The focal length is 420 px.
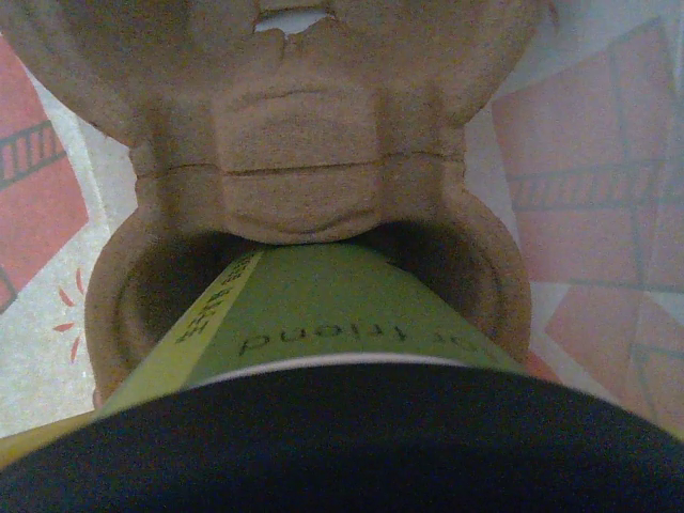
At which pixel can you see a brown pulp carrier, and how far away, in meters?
(300, 139), 0.086 meters

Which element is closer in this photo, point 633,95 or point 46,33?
point 46,33

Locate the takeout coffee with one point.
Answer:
(320,309)

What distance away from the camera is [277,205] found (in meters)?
0.09

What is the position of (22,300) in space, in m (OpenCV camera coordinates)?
(-0.097, 0.013, 0.128)

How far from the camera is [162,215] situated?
0.09 meters

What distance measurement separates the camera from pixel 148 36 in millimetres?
91

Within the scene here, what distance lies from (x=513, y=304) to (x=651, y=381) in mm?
95

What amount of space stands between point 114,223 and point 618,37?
0.16 metres

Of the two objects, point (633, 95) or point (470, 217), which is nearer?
point (470, 217)

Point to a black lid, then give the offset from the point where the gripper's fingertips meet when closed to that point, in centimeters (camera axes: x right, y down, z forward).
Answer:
[342,449], offset (-0.1, -1.8, -5.5)

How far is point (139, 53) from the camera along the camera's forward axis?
0.09 m

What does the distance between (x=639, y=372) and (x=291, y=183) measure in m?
0.14

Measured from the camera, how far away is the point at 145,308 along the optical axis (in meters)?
0.10

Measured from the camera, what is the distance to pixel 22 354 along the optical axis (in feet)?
0.43

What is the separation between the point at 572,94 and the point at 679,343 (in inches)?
3.79

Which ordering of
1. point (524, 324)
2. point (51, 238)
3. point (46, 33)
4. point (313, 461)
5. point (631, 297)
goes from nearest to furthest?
point (313, 461) → point (46, 33) → point (524, 324) → point (51, 238) → point (631, 297)

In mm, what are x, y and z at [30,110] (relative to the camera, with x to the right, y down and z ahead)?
(-85, -41, 115)

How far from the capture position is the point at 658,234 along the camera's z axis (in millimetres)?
139

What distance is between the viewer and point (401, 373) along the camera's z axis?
0.04m
